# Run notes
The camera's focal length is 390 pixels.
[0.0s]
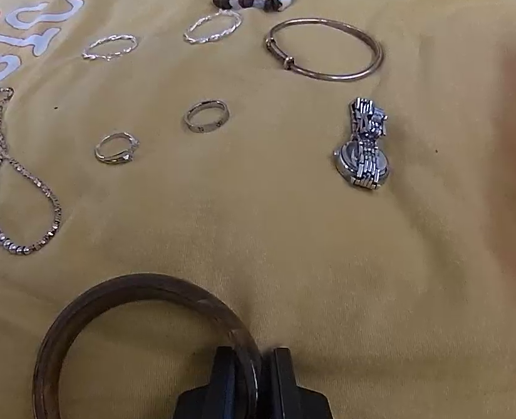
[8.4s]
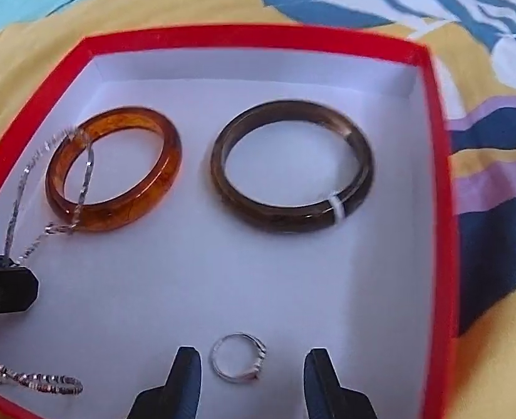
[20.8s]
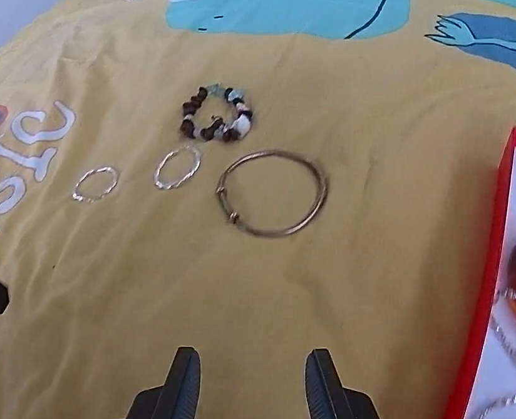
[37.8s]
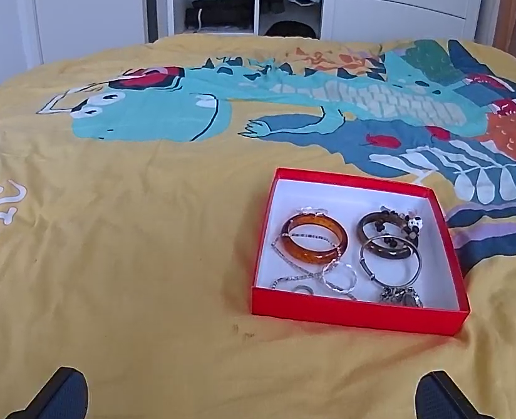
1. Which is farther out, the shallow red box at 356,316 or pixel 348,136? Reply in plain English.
Between the shallow red box at 356,316 and pixel 348,136, the greater distance from the camera belongs to pixel 348,136.
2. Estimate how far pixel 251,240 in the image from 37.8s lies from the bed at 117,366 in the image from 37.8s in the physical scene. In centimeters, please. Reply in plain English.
Taking depth into account, the bed at 117,366 in the image from 37.8s and pixel 251,240 in the image from 37.8s are 20.2 centimetres apart.
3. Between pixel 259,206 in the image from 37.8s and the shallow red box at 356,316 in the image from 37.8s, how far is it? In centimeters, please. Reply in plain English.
Measured point to point, the shallow red box at 356,316 in the image from 37.8s and pixel 259,206 in the image from 37.8s are 20.2 centimetres apart.
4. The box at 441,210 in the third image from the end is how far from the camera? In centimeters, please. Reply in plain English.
The depth of the box at 441,210 in the third image from the end is 12.8 centimetres.
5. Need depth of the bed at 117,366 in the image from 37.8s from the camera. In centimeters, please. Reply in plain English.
Along the camera's viewing axis, the bed at 117,366 in the image from 37.8s is 29.0 centimetres out.
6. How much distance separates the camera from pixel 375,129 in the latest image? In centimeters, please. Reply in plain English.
The depth at pixel 375,129 in the latest image is 68.0 centimetres.
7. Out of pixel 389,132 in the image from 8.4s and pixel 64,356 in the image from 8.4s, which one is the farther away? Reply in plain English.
Of the pair pixel 389,132 in the image from 8.4s and pixel 64,356 in the image from 8.4s, the one farther out is pixel 389,132 in the image from 8.4s.
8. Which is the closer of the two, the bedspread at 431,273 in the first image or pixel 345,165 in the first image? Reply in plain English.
In the depth comparison of the bedspread at 431,273 in the first image and pixel 345,165 in the first image, the closer one is the bedspread at 431,273 in the first image.
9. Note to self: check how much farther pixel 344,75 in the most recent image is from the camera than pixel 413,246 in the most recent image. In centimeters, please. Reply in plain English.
From the viewpoint, pixel 344,75 in the most recent image is farther than pixel 413,246 in the most recent image by approximately 54.3 centimetres.
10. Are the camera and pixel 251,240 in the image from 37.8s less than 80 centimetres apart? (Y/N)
Y
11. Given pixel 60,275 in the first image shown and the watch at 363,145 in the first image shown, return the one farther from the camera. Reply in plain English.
Depth comparison of pixel 60,275 in the first image shown and the watch at 363,145 in the first image shown: the farther is the watch at 363,145 in the first image shown.
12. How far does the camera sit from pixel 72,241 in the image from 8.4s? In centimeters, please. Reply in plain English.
The depth at pixel 72,241 in the image from 8.4s is 16.7 centimetres.
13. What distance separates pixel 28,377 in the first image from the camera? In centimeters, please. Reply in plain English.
The depth of pixel 28,377 in the first image is 10.5 centimetres.
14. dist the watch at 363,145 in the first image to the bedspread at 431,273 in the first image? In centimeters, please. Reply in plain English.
The distance of the watch at 363,145 in the first image from the bedspread at 431,273 in the first image is about 6.4 centimetres.
